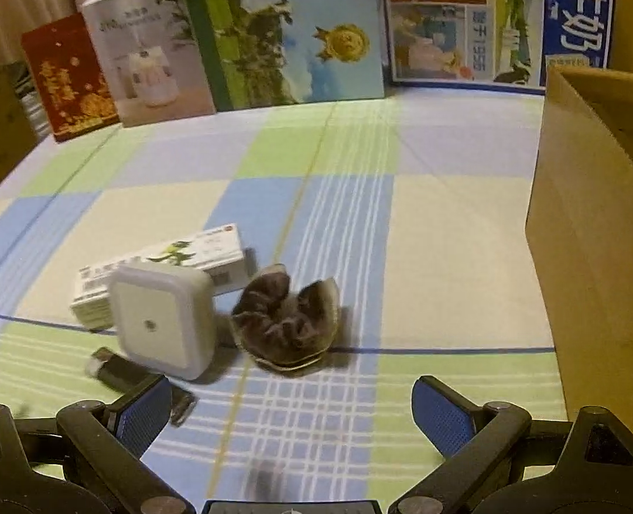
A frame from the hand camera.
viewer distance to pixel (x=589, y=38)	15.5 in
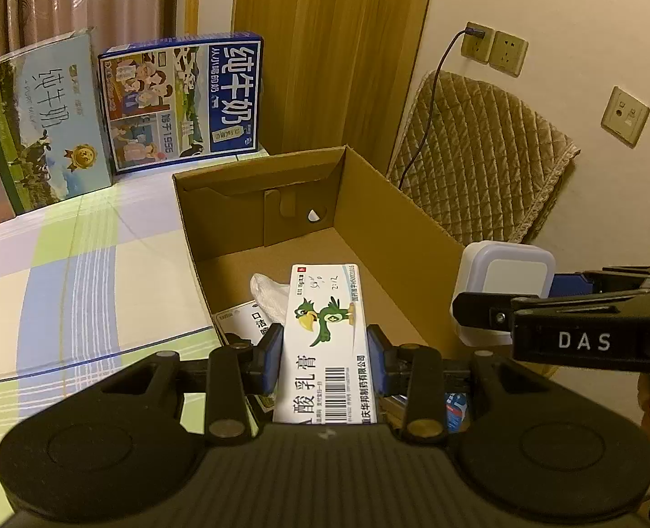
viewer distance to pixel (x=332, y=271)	7.4 in
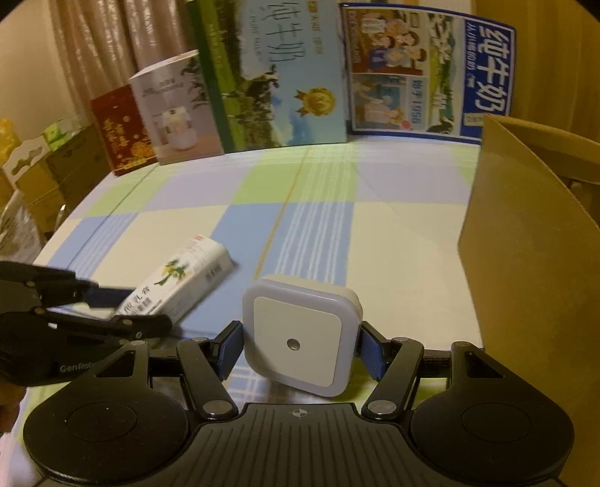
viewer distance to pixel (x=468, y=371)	2.8 in
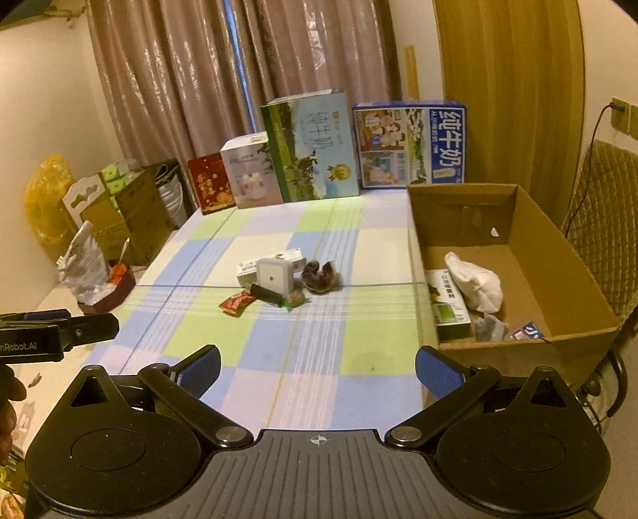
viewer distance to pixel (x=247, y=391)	14.7 in
